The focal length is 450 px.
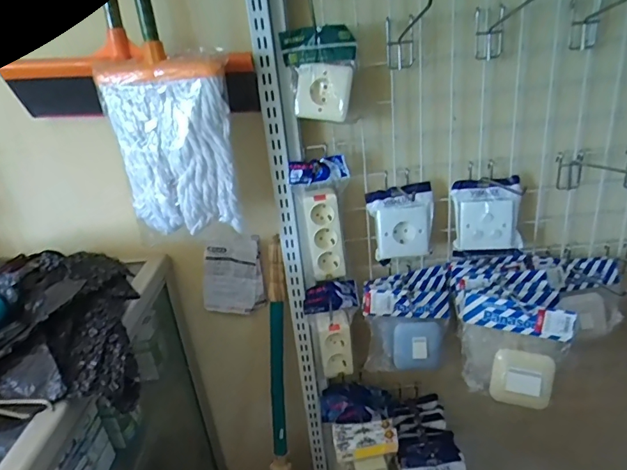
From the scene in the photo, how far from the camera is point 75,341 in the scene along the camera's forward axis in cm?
55.9

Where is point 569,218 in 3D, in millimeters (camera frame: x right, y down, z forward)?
(487, -32, 861)

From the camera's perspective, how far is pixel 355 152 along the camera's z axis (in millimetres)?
807

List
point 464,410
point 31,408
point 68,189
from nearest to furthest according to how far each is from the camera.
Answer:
point 31,408 → point 68,189 → point 464,410

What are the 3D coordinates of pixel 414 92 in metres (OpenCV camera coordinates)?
(0.167, -0.236, 0.749)

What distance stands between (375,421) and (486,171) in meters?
0.491

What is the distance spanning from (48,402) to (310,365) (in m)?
0.507

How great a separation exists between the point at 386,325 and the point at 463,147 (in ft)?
1.107

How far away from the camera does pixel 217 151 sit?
66.0 centimetres

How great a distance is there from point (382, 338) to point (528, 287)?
24.9 centimetres

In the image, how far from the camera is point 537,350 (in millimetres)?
655

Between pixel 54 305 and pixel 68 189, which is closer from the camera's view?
pixel 54 305

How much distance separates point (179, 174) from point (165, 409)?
0.529 m

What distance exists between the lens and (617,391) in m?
1.071

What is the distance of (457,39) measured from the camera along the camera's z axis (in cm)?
73.1

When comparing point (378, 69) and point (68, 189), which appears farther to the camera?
point (68, 189)

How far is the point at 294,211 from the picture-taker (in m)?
0.774

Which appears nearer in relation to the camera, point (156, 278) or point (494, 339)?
point (494, 339)

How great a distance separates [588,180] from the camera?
0.799 m

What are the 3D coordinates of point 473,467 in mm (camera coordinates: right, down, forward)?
(423, 617, 1198)

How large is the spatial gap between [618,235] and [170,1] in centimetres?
90.9

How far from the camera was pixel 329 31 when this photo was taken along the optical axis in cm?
67.4

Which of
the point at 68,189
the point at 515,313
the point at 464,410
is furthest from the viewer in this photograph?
the point at 464,410
